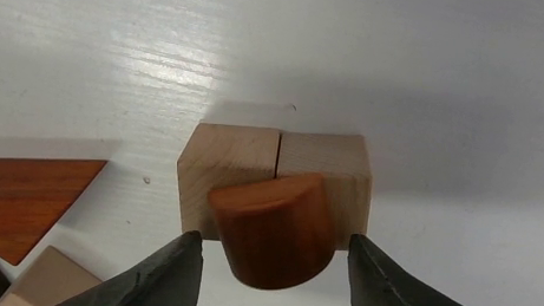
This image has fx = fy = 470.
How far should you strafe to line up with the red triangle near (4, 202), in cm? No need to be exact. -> 9cm to the left
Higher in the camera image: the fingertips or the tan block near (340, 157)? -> the tan block near (340, 157)
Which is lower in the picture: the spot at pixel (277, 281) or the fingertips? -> the spot at pixel (277, 281)
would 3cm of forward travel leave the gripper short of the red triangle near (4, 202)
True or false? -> false
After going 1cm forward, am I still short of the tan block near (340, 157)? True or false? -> true
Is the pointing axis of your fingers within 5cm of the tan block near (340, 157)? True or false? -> true
